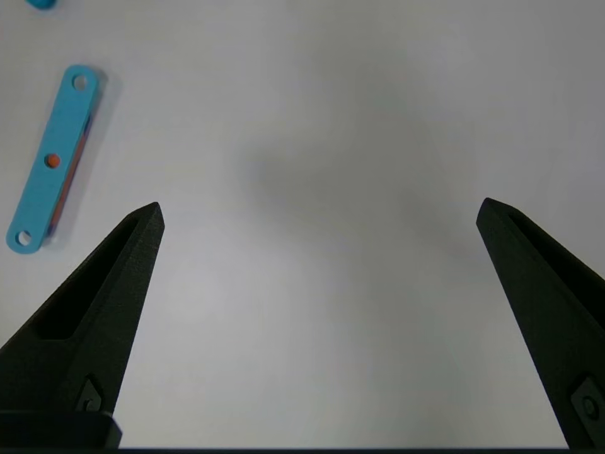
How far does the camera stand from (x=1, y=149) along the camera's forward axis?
24.9cm

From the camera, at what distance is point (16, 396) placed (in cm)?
6.4

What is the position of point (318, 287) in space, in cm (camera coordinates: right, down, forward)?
(1.0, 4.0, 27.2)

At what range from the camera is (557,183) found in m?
0.284

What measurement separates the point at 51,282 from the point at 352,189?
0.668 ft

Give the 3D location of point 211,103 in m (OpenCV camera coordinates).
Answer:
(-0.058, -0.078, 0.259)

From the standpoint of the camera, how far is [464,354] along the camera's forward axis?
11.16 inches

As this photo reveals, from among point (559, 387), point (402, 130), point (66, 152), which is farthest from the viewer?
point (402, 130)

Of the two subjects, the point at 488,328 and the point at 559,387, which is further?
the point at 488,328

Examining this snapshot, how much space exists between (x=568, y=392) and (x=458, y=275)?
0.199 m

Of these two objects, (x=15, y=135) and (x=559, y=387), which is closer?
(x=559, y=387)

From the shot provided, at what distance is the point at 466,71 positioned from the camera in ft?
0.897

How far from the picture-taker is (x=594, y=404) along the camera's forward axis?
0.258 feet

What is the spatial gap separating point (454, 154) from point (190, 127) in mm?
174

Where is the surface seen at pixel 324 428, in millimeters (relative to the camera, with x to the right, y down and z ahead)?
(15, 137, 278)

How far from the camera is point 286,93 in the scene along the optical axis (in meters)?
0.263

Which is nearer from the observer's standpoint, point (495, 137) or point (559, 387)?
point (559, 387)

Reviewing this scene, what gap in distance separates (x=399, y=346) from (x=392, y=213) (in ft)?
0.296

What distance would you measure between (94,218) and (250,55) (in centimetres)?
14.3

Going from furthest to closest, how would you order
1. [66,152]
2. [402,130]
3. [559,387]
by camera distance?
[402,130]
[66,152]
[559,387]

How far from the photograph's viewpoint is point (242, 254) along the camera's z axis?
266mm

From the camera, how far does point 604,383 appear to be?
77 millimetres
